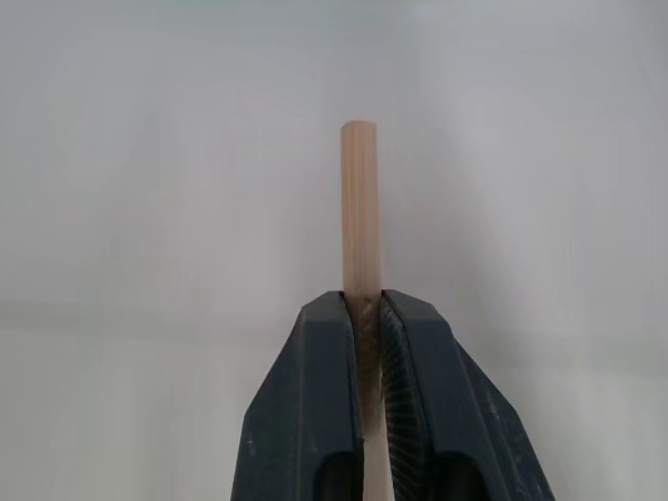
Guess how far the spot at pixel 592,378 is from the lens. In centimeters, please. 18.7 centimeters
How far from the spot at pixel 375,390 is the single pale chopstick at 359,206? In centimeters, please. 3.7 centimeters
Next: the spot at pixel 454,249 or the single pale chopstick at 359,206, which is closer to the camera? the single pale chopstick at 359,206
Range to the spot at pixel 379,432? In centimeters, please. 9.5 centimeters
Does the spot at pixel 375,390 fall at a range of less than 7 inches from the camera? yes
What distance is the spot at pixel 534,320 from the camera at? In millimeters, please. 199 millimeters
